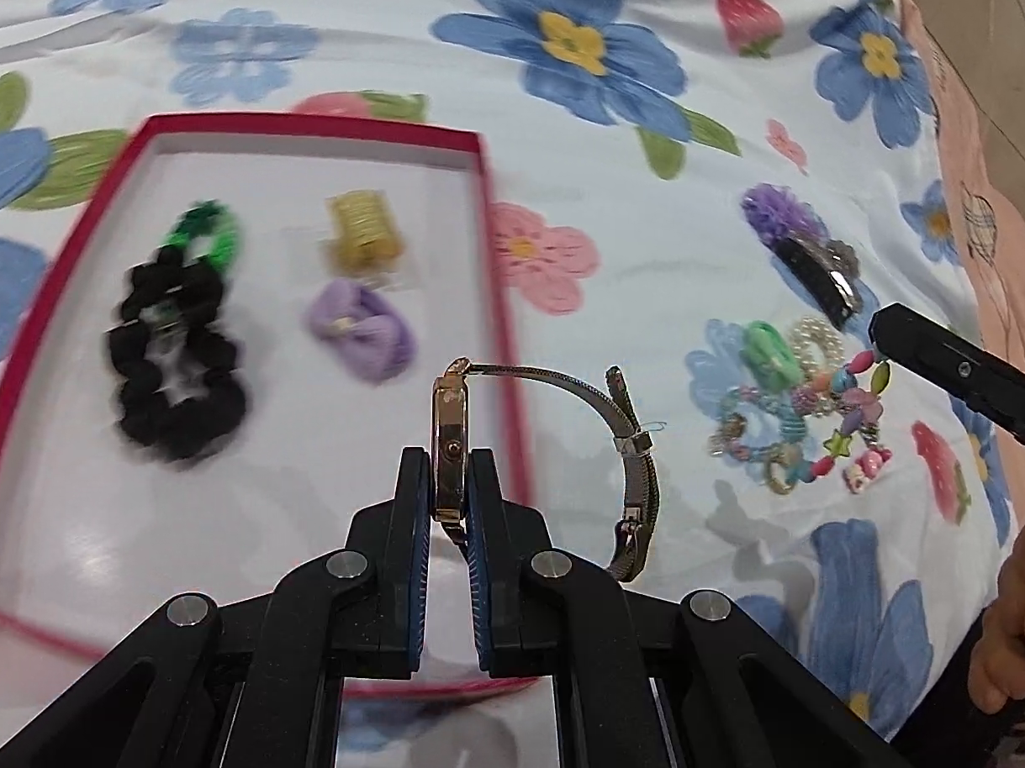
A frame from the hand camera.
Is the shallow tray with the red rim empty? No, it has items inside.
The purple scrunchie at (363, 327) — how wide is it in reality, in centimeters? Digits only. 3.3
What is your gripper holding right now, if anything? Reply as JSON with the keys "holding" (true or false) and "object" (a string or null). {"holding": true, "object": "wristwatch"}
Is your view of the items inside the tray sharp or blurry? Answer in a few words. Blurry
